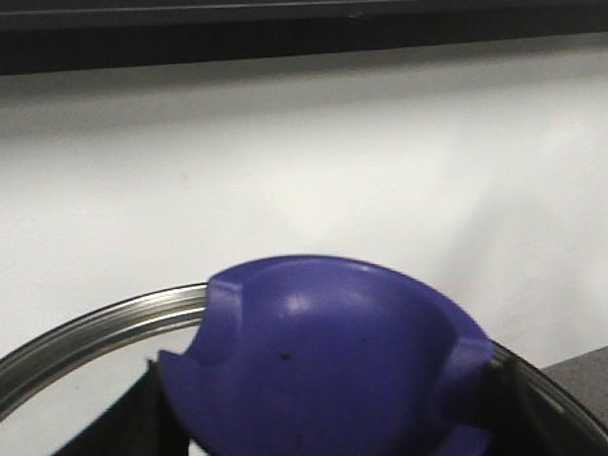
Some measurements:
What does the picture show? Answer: A close-up of a rounded dark blue object in front of a curved metallic rim, with a plain pale surface and a dark strip behind.
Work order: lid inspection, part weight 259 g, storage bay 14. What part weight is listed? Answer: The listed part weight is 259 g.
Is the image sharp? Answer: No, it looks rather soft and grainy, with little fine detail.
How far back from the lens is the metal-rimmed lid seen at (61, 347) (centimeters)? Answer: around 15.5 centimeters
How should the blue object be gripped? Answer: Close the gripper gently around its opposite sides and keep a steady hold before moving it.
